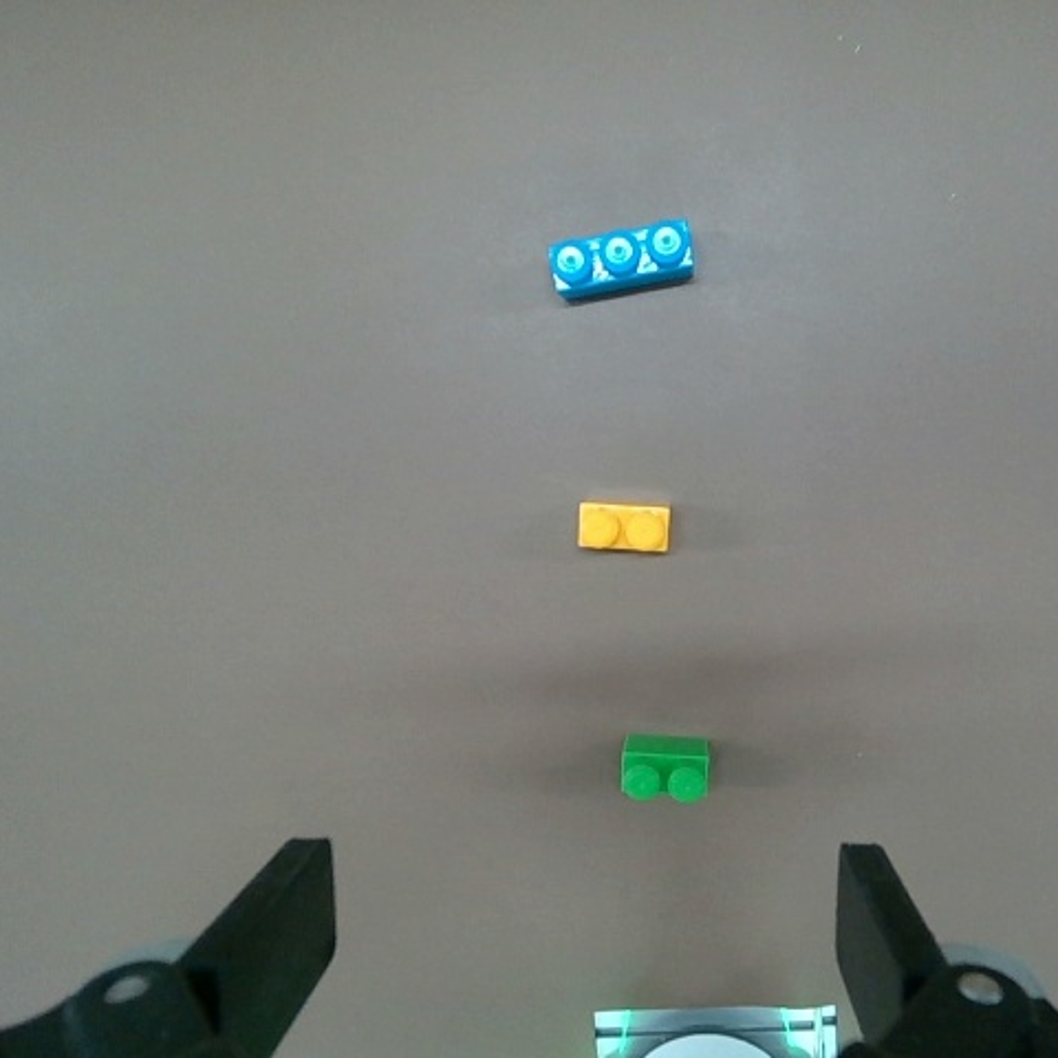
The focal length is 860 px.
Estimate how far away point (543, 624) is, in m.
0.645
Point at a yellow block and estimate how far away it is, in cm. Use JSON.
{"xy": [624, 527], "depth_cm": 59.5}
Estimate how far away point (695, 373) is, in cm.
61.4
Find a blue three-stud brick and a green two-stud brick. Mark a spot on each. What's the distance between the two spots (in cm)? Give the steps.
Blue three-stud brick: at (620, 258), depth ≈ 56.6 cm
Green two-stud brick: at (666, 768), depth ≈ 61.8 cm
Difference in the image plane ≈ 35.3 cm
Depth difference = 61.8 − 56.6 = 5.2 cm
Straight-line distance = √(difference in the image plane² + depth difference²) = √(35.3² + 5.2²) = 35.7 cm
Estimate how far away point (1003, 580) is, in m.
0.627
